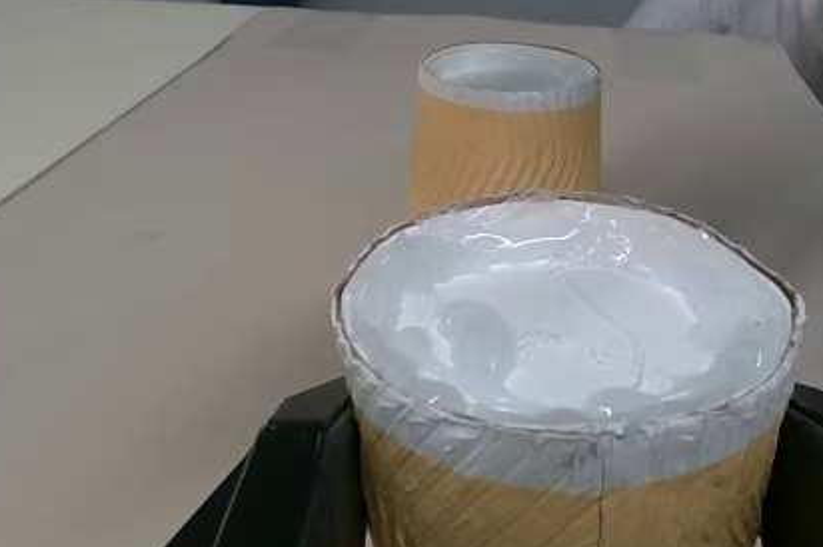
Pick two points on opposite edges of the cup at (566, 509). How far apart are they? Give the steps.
Real size: about 4.2 cm
Edges: (368, 509), (760, 509)
Apparent size = 760 - 368 = 392 px
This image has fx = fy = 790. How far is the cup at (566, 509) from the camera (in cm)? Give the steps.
Depth = focal length * real size / apparent size = 790 * 4.2 / 392 = 8.5 cm
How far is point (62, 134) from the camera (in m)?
0.375
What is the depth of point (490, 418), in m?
0.071
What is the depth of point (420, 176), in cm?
22.7
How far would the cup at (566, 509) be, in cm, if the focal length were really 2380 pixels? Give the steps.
Depth = focal length * real size / apparent size = 2380 * 4.2 / 392 = 25.5 cm
